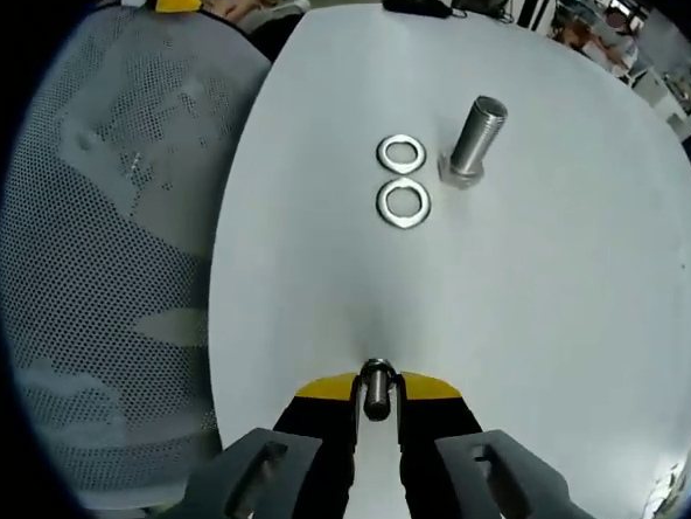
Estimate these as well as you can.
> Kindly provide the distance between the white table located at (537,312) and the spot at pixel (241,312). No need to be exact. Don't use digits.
twenty centimetres
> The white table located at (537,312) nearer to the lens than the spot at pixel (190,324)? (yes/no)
yes
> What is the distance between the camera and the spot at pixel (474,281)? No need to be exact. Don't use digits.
fourteen centimetres
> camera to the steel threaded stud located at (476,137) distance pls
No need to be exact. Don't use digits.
eleven centimetres
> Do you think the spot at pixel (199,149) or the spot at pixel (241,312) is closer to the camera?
the spot at pixel (241,312)
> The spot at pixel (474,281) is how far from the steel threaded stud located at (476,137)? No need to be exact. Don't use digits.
nine centimetres
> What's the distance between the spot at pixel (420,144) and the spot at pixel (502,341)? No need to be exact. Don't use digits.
fifteen centimetres
